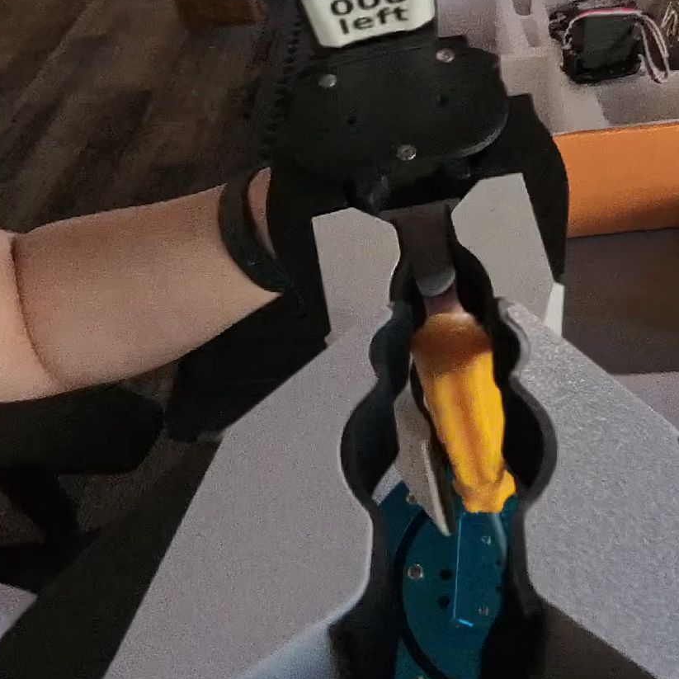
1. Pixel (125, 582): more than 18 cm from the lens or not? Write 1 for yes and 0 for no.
0
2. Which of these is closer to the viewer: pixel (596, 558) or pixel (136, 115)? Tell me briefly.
pixel (596, 558)
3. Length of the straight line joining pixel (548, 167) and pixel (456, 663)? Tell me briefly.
About 16.6 cm, straight-line.
